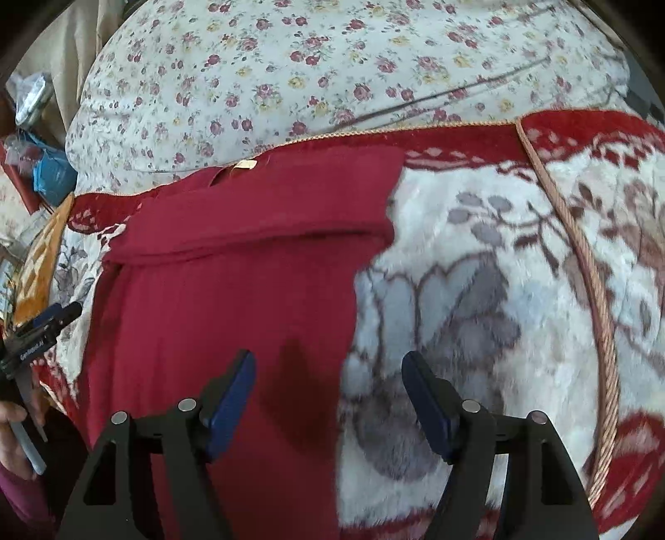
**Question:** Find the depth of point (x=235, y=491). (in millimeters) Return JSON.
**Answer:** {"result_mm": 114}

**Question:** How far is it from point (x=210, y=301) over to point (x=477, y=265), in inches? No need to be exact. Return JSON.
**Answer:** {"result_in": 8}

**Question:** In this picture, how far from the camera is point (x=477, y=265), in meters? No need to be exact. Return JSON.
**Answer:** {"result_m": 0.16}

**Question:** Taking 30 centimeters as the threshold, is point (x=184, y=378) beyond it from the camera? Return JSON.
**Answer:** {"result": false}

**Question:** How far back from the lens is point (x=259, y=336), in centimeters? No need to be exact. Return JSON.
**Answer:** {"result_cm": 16}

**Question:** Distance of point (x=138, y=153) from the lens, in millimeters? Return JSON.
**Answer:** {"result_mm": 413}

